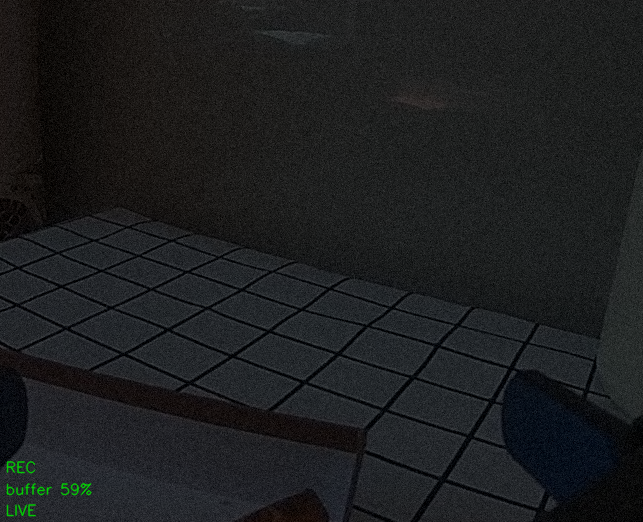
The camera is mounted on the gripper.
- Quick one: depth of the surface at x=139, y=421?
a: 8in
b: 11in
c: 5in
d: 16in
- b
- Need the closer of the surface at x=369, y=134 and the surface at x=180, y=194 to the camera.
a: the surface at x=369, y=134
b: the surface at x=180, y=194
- a
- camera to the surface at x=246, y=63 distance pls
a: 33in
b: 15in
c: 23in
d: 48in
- c
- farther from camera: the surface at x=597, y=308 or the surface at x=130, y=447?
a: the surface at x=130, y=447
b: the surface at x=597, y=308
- b
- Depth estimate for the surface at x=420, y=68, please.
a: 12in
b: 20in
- b
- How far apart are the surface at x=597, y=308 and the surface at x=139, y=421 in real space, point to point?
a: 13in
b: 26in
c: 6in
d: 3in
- a
